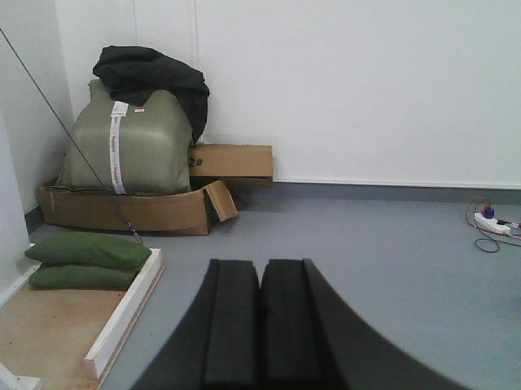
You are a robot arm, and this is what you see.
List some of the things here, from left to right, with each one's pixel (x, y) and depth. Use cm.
wooden board: [46, 335], 135.0 cm
green sandbag: [63, 249], 157.1 cm
green sandbag: [68, 276], 156.5 cm
wooden board: [101, 356], 119.4 cm
black jacket: [133, 73], 200.4 cm
green sandbag: [154, 143], 190.6 cm
cardboard box: [194, 212], 196.6 cm
cardboard box: [249, 166], 215.5 cm
white power strip: [491, 224], 210.5 cm

